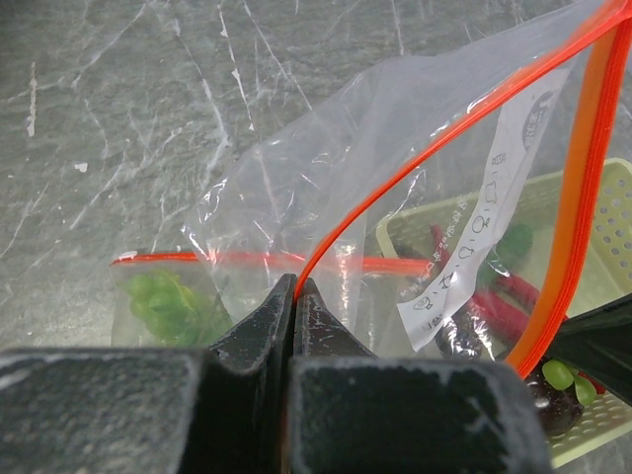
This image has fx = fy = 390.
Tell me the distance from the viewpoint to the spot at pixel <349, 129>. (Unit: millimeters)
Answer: I'd estimate 441 millimeters.
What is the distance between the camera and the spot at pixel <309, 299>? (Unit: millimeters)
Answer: The depth is 117 millimeters.
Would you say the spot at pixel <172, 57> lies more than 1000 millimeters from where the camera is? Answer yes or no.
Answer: No
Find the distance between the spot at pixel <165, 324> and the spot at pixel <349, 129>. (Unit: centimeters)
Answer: Looks like 28.2 centimeters.
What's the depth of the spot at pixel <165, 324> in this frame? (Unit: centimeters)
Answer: The spot at pixel <165, 324> sits about 32.8 centimeters away.
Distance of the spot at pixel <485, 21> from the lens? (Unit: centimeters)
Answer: Estimated at 59.6 centimeters.
